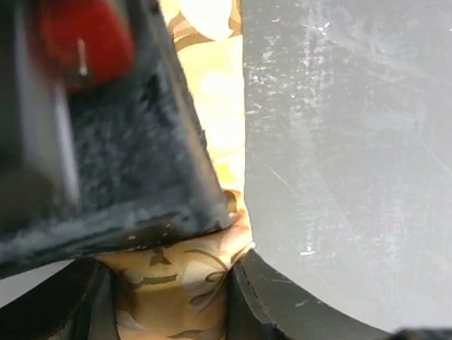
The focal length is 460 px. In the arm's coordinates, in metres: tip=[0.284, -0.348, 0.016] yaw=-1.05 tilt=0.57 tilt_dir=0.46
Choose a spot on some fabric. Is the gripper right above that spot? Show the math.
Fabric: pixel (170, 297)
Going straight down, the gripper lands at: (171, 236)
Offset right in the picture ≈ 0.000 m
Offset up in the picture ≈ -0.002 m
Picture right, in the arm's axes = (cos(yaw), sin(yaw)) = (cos(-1.05), sin(-1.05)) = (0.498, -0.867)
Picture up, in the arm's axes = (-sin(yaw), cos(yaw)) = (0.867, 0.498)
Move = offset right × picture right + offset up × picture up = 0.000 × (0.498, -0.867) + (-0.002) × (0.867, 0.498) = (-0.002, -0.001) m
Target = tip + move = (0.284, -0.348) + (-0.002, -0.001) = (0.282, -0.349) m
Length of the move = √((-0.002)² + (-0.001)²) = 0.002 m
Lined up (within 0.02 m)? 0.002 < 0.02, so yes
